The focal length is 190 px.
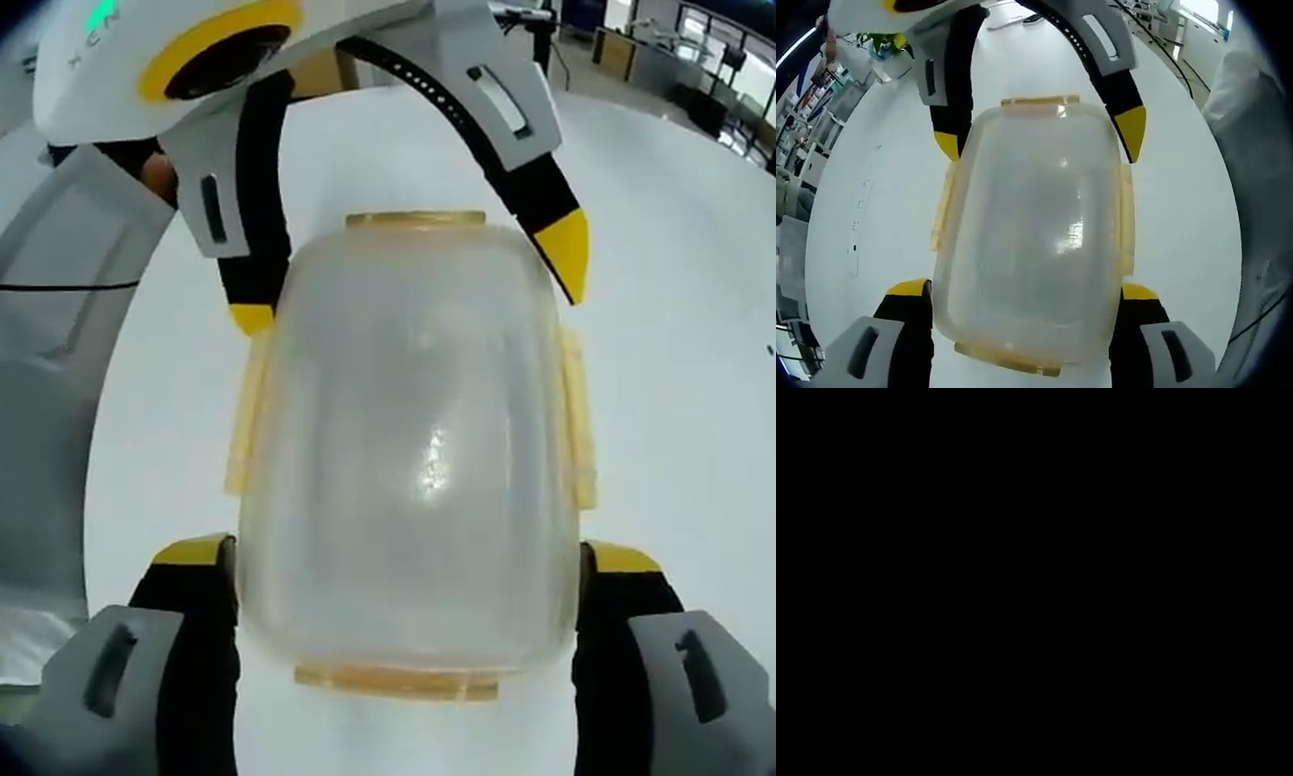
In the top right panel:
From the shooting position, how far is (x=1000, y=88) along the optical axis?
26.1cm

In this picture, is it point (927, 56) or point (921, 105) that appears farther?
point (921, 105)

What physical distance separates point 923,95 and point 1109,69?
0.359 feet

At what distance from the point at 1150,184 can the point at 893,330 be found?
22.4cm

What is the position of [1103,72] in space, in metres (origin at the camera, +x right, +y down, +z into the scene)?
(0.036, -0.061, 0.074)

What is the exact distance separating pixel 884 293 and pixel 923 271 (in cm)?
9.5

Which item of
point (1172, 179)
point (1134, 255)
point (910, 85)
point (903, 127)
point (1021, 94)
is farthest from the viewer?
point (910, 85)

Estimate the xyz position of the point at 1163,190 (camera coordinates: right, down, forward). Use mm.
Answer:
(135, -4, 159)

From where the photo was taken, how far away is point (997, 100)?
249 millimetres

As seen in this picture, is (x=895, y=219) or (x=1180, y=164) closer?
(x=1180, y=164)

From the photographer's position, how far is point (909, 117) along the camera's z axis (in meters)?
0.295

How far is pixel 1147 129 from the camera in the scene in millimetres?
189

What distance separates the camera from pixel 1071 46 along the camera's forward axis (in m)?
0.294

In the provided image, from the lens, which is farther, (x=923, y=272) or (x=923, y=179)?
(x=923, y=179)

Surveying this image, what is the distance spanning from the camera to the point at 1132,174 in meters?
0.171

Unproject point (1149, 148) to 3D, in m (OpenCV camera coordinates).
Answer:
(0.134, -0.053, 0.180)

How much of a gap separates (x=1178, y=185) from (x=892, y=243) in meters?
0.361

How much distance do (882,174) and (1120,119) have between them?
1.164 feet

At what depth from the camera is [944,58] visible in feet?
0.231

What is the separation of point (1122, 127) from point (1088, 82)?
19.6 cm

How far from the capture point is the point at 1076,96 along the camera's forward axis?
0.709 feet

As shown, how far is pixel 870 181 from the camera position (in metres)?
0.251

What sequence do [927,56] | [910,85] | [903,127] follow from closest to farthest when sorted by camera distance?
[927,56] < [903,127] < [910,85]
